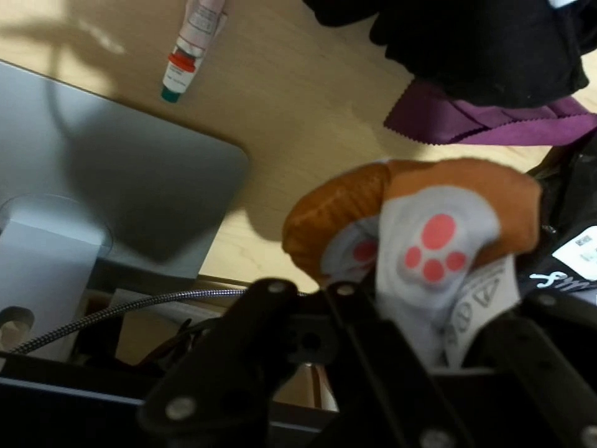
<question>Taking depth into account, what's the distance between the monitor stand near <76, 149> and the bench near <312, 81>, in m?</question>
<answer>0.181 meters</answer>
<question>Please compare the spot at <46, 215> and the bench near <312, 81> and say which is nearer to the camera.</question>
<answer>The bench near <312, 81> is closer.</answer>
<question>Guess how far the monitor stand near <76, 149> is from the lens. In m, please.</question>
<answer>0.348 meters or so.</answer>
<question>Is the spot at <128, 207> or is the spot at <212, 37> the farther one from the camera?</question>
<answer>That's the spot at <128, 207>.</answer>
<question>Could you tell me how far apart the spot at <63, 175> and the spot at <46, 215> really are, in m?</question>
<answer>approx 0.044 meters</answer>
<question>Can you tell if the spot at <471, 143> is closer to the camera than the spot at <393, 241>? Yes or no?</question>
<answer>No.</answer>
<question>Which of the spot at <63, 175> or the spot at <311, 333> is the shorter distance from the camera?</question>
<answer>The spot at <311, 333>, by the look of it.</answer>
